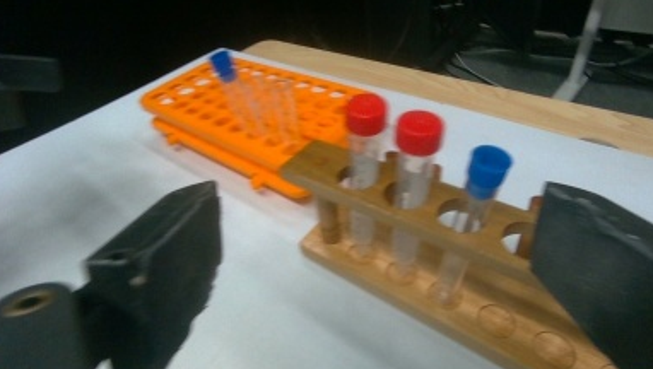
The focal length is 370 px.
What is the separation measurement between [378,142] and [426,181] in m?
0.029

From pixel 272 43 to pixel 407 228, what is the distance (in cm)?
57.1

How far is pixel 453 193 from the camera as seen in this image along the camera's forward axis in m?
0.184

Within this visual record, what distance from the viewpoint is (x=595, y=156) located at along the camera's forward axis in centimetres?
31.1

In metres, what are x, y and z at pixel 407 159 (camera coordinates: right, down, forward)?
(0.036, -0.011, 0.162)

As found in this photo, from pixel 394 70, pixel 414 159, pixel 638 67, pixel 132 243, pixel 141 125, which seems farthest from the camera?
pixel 638 67

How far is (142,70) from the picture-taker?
3.792ft

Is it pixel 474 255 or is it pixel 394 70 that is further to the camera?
pixel 394 70

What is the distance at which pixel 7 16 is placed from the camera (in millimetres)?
836

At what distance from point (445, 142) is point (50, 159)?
437 mm

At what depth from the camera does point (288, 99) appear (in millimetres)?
261

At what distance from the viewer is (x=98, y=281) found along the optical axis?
0.193 ft

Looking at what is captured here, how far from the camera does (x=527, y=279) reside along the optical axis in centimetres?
15.0

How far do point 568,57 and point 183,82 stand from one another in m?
1.896

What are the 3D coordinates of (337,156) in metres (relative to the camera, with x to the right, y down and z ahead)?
(0.007, -0.017, 0.221)

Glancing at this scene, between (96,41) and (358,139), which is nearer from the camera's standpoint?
(358,139)

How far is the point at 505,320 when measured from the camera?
0.671 ft

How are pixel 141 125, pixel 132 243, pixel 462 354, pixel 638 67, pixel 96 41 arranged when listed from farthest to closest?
pixel 638 67, pixel 96 41, pixel 141 125, pixel 462 354, pixel 132 243

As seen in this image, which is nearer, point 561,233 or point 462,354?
point 561,233

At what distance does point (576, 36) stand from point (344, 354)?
7.308 ft

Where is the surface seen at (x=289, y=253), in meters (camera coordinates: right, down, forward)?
(-0.027, 0.052, 0.281)

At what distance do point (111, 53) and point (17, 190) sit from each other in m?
0.813

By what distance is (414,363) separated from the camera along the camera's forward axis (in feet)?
0.687
